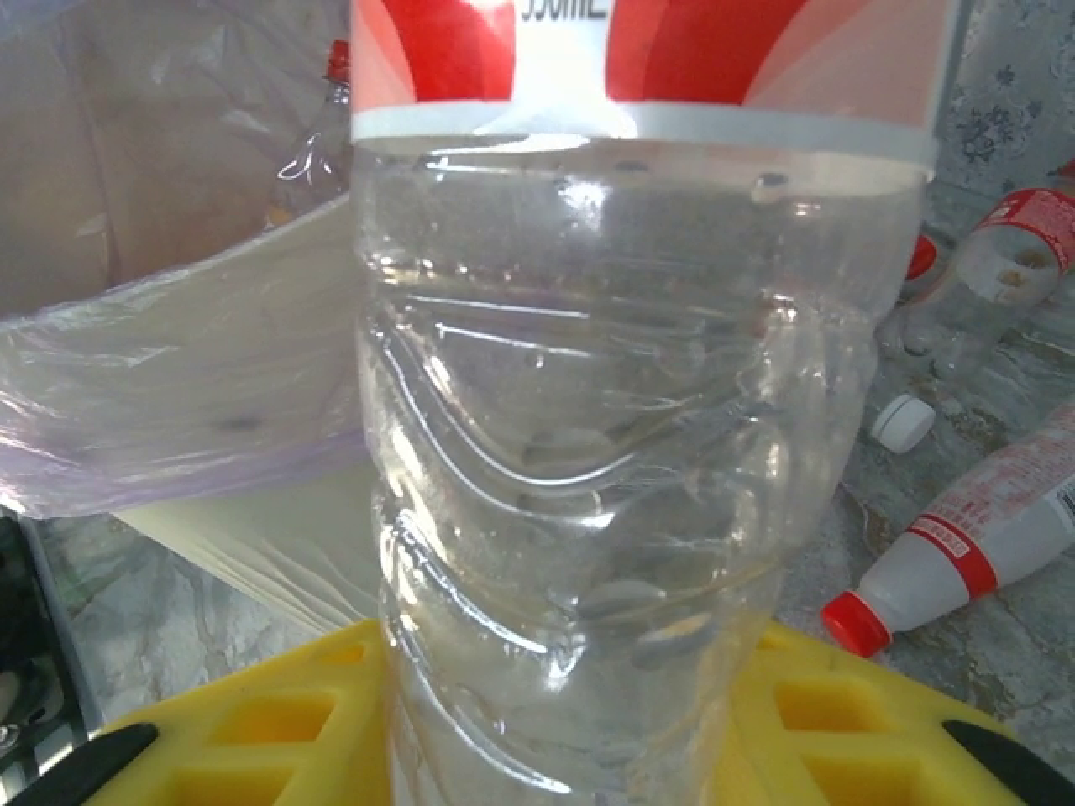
<question>If a spotlight crossed the photo starting at the left edge, would it light the bottle @ <1001, 521> after or before lighting the centre?</question>
<answer>after</answer>
<question>After the wrist spins the camera 360 degrees about its viewing axis, where does the bottle @ <1001, 521> appear, left or right?</question>
<answer>right</answer>
